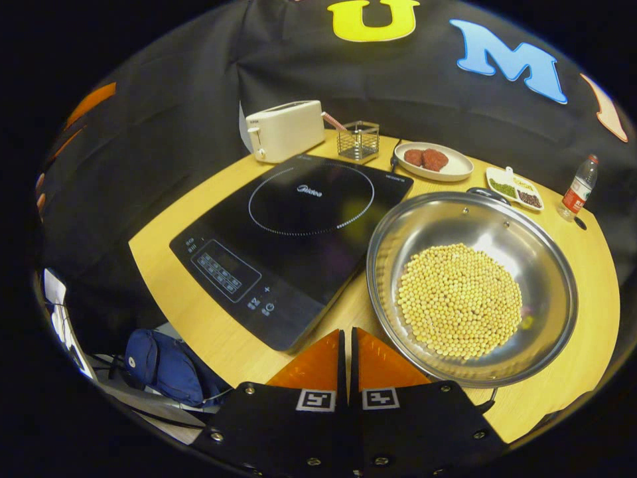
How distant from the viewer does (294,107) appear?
446 millimetres

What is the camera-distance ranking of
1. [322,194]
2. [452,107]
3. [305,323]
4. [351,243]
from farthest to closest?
1. [452,107]
2. [322,194]
3. [351,243]
4. [305,323]

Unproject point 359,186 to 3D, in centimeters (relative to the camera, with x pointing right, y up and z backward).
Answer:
(6.6, 10.0, -34.0)

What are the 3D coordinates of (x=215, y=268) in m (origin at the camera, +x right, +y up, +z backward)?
(-0.132, -0.041, -0.246)

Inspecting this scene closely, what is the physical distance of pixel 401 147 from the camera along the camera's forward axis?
486 millimetres

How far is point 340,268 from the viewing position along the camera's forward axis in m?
0.23

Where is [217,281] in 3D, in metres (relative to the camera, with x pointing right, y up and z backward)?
(-0.122, -0.056, -0.231)

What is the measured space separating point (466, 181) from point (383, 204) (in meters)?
0.29

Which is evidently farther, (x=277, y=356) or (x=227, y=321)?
(x=227, y=321)

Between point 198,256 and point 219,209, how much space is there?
4.44 inches

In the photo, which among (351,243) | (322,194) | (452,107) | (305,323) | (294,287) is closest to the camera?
(305,323)

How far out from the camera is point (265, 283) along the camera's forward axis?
8.78 inches

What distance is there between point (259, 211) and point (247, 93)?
883mm

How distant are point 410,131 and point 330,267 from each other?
62.0cm

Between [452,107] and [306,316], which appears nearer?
[306,316]

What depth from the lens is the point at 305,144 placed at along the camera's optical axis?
0.55 m

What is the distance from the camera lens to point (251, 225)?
0.30 meters

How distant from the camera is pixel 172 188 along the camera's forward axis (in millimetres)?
844

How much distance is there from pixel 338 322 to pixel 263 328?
0.289 feet

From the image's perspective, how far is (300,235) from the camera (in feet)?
0.89

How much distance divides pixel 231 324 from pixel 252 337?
3.6cm

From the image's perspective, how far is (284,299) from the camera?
0.21 m

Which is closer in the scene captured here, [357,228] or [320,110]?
[357,228]
